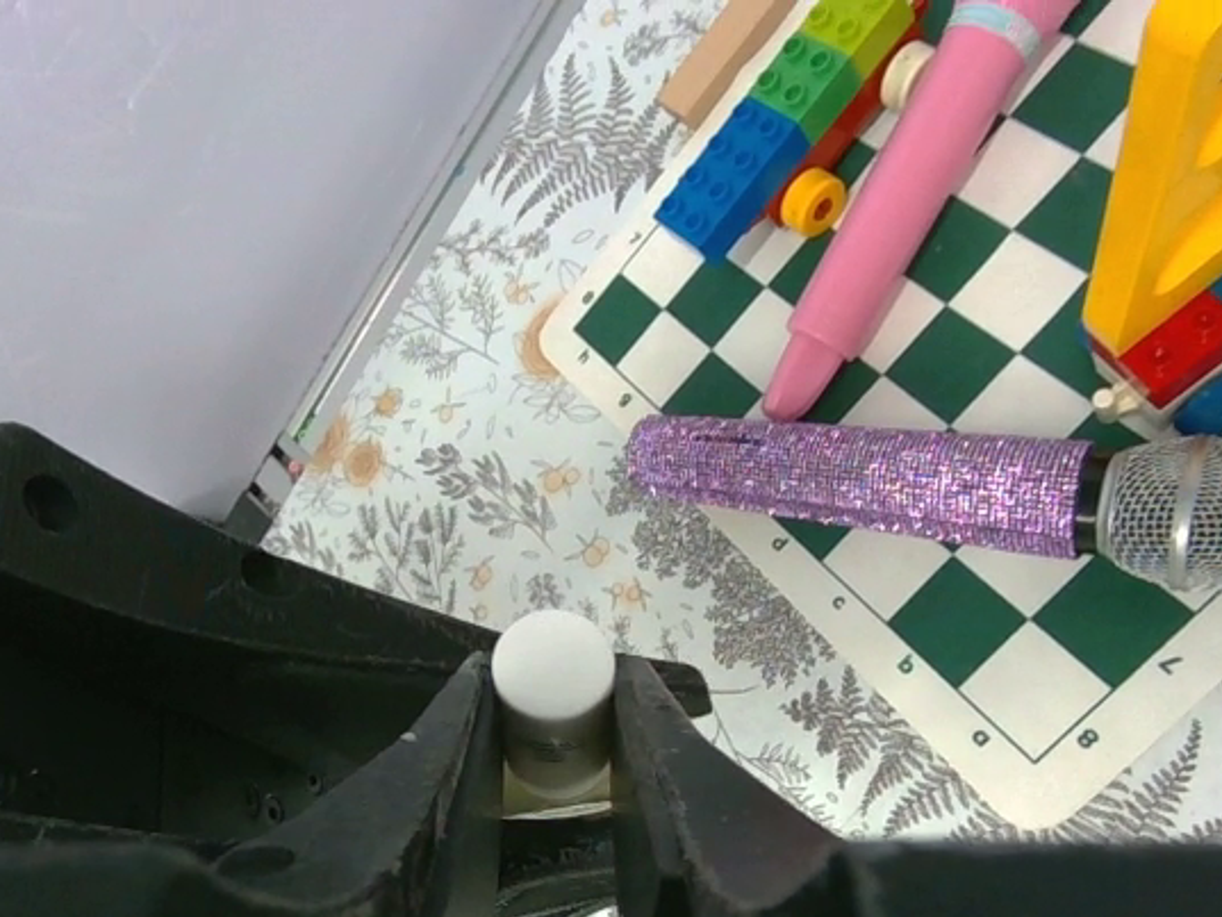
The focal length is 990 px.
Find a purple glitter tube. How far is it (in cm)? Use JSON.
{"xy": [975, 490], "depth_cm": 33.9}
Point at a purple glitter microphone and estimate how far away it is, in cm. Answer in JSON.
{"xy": [1177, 506], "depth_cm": 29.6}
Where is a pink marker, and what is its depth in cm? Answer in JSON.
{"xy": [836, 301], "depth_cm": 39.8}
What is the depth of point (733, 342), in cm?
45.2
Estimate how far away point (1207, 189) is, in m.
0.26
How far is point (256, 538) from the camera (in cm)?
64.5
